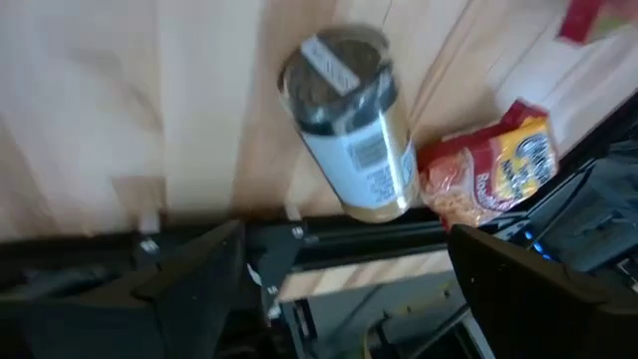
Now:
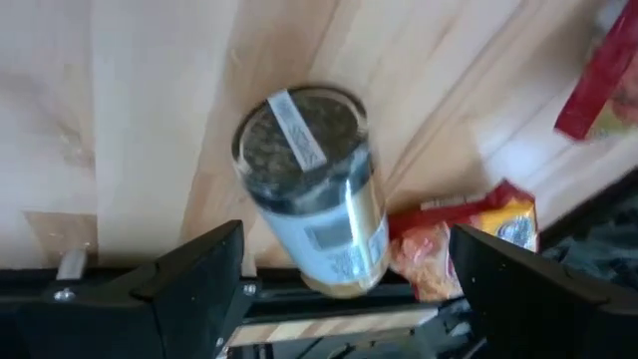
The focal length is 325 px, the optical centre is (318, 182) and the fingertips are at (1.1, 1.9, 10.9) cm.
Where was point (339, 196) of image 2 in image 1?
[373, 113]
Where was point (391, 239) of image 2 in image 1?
[419, 171]
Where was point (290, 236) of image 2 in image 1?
[334, 159]
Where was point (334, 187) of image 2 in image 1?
[367, 106]
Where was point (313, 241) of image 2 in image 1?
[354, 160]
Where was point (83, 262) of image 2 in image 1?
[157, 224]
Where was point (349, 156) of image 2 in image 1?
[377, 78]
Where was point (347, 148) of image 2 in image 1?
[375, 71]
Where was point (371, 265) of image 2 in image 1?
[404, 187]
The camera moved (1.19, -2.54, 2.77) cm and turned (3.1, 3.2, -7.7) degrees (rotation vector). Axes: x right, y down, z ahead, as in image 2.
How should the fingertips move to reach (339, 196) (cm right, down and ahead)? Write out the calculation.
In image 1: (373, 113)
Lens distortion: small
Corrected for the turn = (373, 113) rotated by (-3.1, -3.2, 7.7) degrees = (362, 138)
Disparity in y = 138 − 196 = -58 px
Pixels from centre = 138 − 182 = -44 px
Depth = (focal length × move down − pixels from centre × move ahead) ÷ disparity = (325 × (-2.54) − (-44) × 2.77) ÷ (-58) = (-825.5 − (-121.88)) ÷ (-58) = -703.62 ÷ (-58) = 12.1 cm
Right of the camera = (x − centre x) × depth ÷ focal length = (339 − 318) × 12.1 ÷ 325 = 0.8 cm
Down from the camera = (y − centre y) × depth ÷ focal length = (196 − 182) × 12.1 ÷ 325 = 0.5 cm
Offset = (right, down, depth) − fingertips = (0.8, 0.5, 12.1) − (1.1, 1.9, 10.9) = (-0.3, -1.4, 1.2) cm
Is that point where the fingertips would close? no
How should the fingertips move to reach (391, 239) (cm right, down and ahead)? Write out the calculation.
In image 1: (419, 171)
Lens distortion: small
Corrected for the turn = (419, 171) rotated by (-3.1, -3.2, 7.7) degrees = (399, 201)
Disparity in y = 201 − 239 = -38 px
Pixels from centre = 201 − 182 = 19 px
Depth = (focal length × move down − pixels from centre × move ahead) ÷ disparity = (325 × (-2.54) − 19 × 2.77) ÷ (-38) = (-825.5 − 52.63) ÷ (-38) = -878.13 ÷ (-38) = 23.1 cm
Right of the camera = (x − centre x) × depth ÷ focal length = (391 − 318) × 23.1 ÷ 325 = 5.2 cm
Down from the camera = (y − centre y) × depth ÷ focal length = (239 − 182) × 23.1 ÷ 325 = 4.1 cm
Offset = (right, down, depth) − fingertips = (5.2, 4.1, 23.1) − (1.1, 1.9, 10.9) = (4.1, 2.2, 12.2) cm
Is that point where the fingertips would close? no
